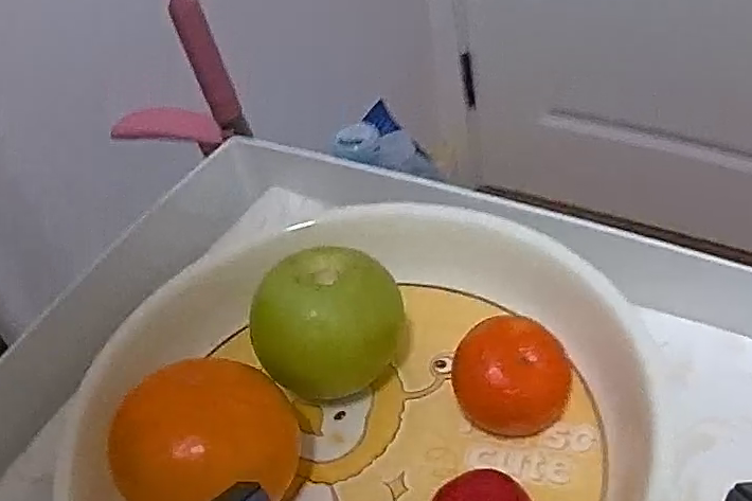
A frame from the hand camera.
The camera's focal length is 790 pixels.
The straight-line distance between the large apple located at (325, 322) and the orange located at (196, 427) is 2.2 inches.
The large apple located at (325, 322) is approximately 2.1 inches in width.
